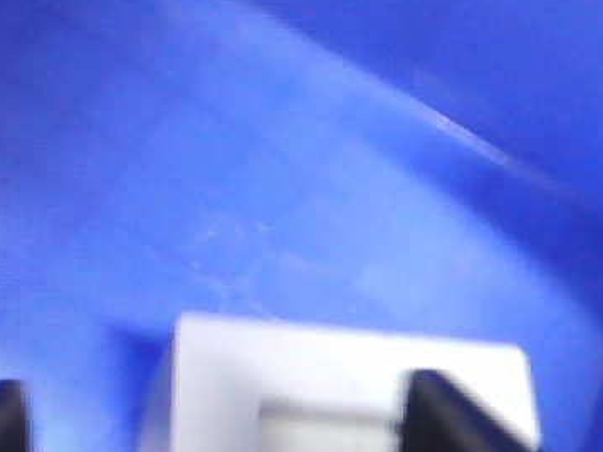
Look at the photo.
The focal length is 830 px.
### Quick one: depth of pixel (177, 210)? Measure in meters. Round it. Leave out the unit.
0.30

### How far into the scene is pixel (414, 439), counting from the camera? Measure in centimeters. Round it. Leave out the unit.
12

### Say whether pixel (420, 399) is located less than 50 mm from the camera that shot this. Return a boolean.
false

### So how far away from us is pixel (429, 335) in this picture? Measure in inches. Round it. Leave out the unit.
12

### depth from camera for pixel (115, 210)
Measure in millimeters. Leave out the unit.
298

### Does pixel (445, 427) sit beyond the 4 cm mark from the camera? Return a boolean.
true

